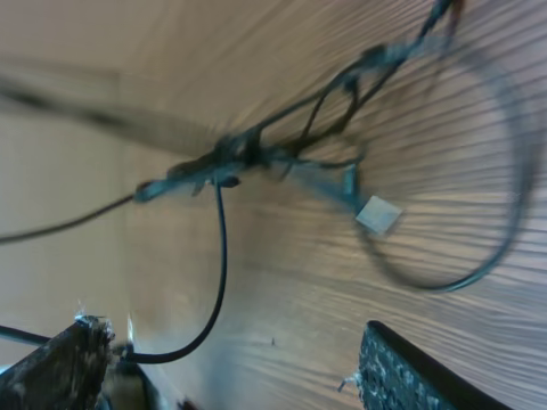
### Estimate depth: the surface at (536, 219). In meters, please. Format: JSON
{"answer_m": 0.22}

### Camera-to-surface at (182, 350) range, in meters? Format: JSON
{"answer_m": 0.68}

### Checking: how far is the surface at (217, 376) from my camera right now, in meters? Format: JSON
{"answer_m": 0.57}

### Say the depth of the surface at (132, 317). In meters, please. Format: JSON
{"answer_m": 1.00}

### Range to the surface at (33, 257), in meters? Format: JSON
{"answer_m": 0.89}

